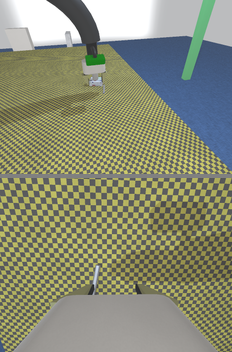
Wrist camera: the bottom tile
How much lateral travel brings the tool tip in line with the driver bit? Answer in a sentence.
=> The lateral shift required before the jaws line up with the driver bit is 3.5 cm to the left.
